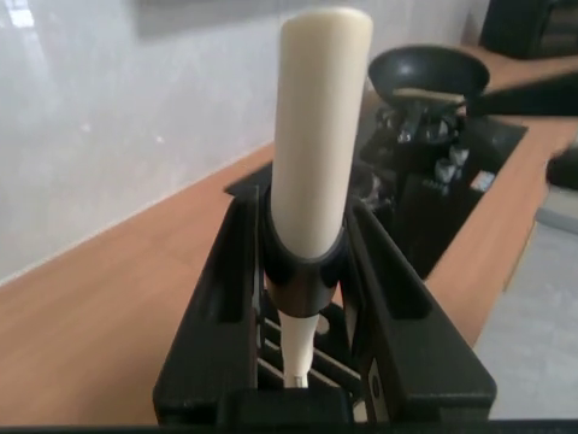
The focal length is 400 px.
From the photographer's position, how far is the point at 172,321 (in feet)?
1.699

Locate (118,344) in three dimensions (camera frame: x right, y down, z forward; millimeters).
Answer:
(-218, 162, 486)

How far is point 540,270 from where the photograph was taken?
1.770m

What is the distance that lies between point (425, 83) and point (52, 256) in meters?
0.984

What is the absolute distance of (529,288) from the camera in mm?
1677

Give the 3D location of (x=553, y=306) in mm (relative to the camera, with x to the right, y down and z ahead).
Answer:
(1061, 361, 1613)

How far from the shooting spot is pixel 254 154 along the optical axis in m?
0.982

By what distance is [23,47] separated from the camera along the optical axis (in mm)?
503

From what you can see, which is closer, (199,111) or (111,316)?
(111,316)

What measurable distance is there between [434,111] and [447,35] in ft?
2.889

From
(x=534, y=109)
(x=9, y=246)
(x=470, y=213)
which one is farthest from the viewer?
(x=470, y=213)

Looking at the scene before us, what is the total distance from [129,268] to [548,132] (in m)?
1.091

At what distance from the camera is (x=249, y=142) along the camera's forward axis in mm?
982

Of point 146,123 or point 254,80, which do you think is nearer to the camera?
point 146,123

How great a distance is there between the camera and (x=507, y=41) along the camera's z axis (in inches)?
63.71

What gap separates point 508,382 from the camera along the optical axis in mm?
1328

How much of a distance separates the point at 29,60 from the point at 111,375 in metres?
0.430

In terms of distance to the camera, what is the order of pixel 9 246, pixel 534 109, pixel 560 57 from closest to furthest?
pixel 534 109, pixel 9 246, pixel 560 57

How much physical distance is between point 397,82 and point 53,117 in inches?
33.54

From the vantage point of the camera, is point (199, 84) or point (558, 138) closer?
point (199, 84)

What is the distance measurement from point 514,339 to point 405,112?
1.052m

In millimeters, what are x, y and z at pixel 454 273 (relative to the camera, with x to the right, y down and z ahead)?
(265, 90, 643)

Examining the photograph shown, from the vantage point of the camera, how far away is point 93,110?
61.4cm
